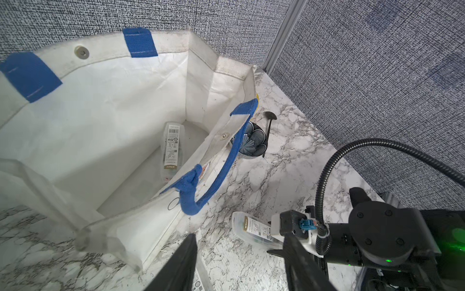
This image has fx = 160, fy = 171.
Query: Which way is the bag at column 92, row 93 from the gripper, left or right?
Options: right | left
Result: left
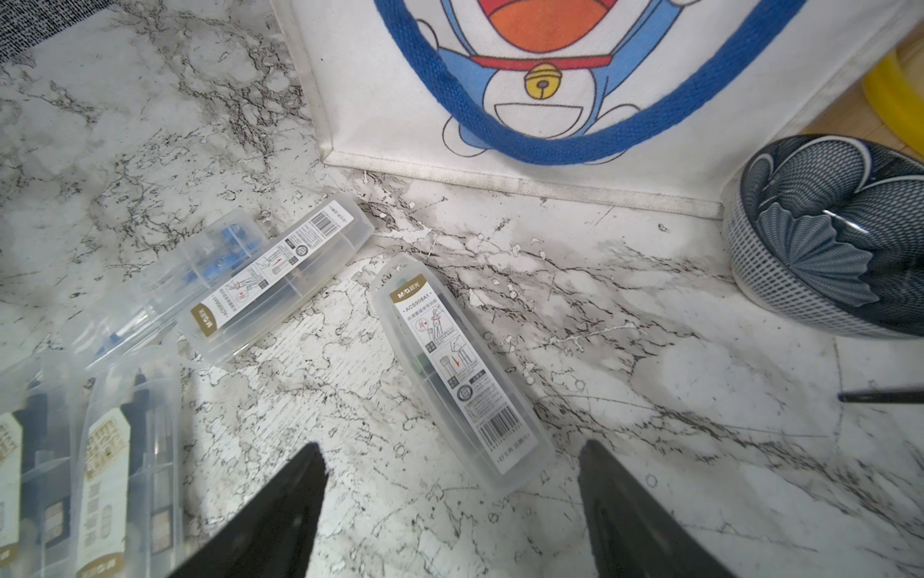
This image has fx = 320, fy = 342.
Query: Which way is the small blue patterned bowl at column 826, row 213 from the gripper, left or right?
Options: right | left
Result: right
